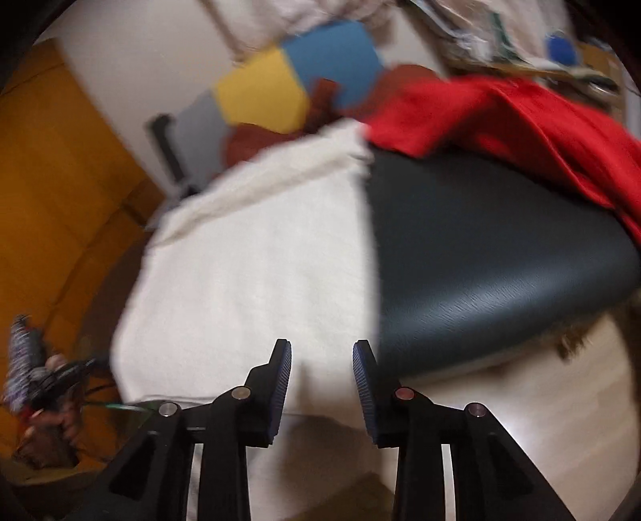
Q1. the depth at the spot at pixel 166,196 (inches)?
A1. About 57.2 in from the camera.

Q2. the depth at the spot at pixel 458,157 (inches)?
A2. About 8.6 in from the camera.

Q3. the depth at the spot at pixel 279,332 (inches)?
A3. About 7.8 in from the camera.

Q4. the depth at the spot at pixel 346,238 (inches)?
A4. About 8.7 in from the camera.

Q5. the depth at the spot at pixel 195,99 (inches)?
A5. About 39.7 in from the camera.

